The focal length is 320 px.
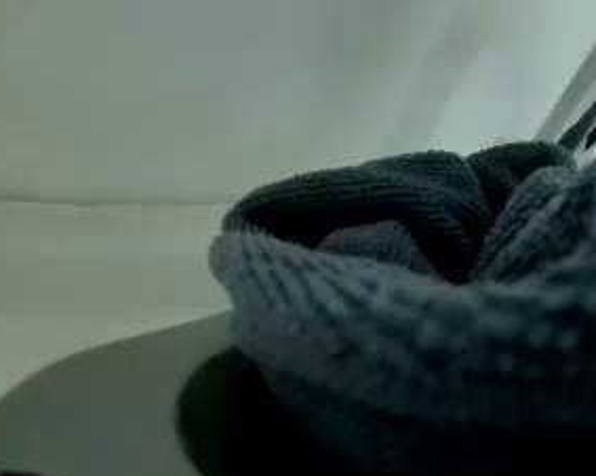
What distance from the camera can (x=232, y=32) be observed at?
0.102m

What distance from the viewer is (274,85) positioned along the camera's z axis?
11.9 cm

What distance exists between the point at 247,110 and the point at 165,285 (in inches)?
3.41

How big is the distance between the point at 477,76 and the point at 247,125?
111 millimetres

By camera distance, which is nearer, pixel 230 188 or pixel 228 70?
pixel 228 70

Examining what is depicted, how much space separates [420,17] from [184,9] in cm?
8.8

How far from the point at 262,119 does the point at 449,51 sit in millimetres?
88

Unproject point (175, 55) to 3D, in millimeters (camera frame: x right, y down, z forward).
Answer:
(-47, -58, 106)

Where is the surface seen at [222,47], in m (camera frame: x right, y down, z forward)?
(-0.031, -0.063, 0.105)

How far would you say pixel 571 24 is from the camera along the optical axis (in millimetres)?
100

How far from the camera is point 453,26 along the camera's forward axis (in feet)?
0.338

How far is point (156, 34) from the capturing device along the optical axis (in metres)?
0.099

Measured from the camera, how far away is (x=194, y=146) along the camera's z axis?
135 mm

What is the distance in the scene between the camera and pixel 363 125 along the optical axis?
0.139 metres

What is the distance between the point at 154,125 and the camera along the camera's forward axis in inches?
4.94

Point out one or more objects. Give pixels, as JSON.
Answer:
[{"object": "bunched dark grey cloth", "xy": [508, 291]}]

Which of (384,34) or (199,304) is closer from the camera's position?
(384,34)

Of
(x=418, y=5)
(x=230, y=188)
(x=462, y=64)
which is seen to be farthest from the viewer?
(x=230, y=188)
